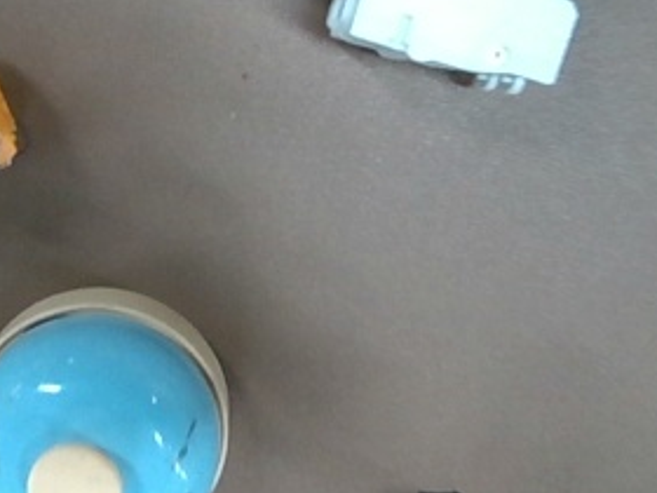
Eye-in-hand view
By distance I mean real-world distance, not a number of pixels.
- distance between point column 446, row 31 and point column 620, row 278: 87 mm
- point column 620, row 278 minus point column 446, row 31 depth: 53 mm
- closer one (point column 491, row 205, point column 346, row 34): point column 346, row 34
